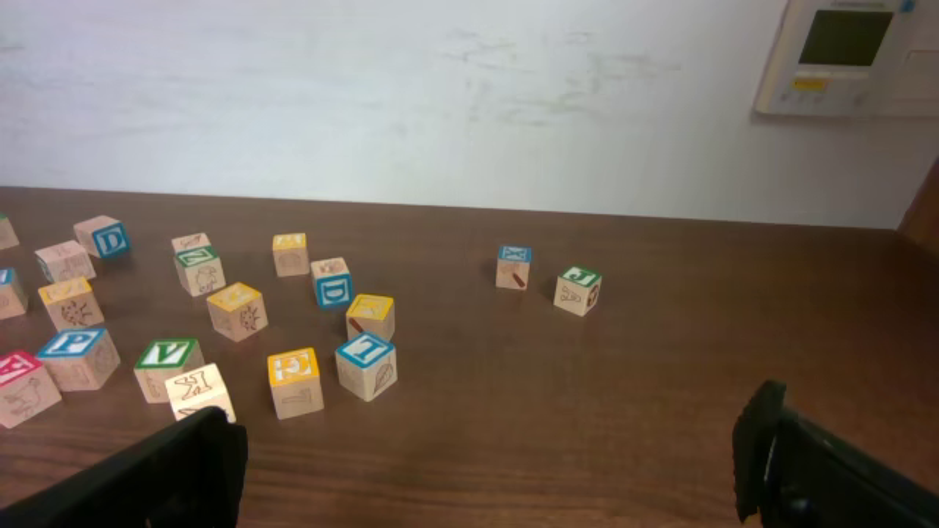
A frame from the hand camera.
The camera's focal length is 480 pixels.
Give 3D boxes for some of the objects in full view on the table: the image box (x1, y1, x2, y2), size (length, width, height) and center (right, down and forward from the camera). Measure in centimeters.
- wooden alphabet block: [267, 348, 324, 419]; [3.0, 2.7, 3.2]; [-11.6, 8.2, 31.8] cm
- wooden alphabet block: [336, 333, 398, 402]; [3.1, 2.9, 3.2]; [-7.2, 7.5, 33.5] cm

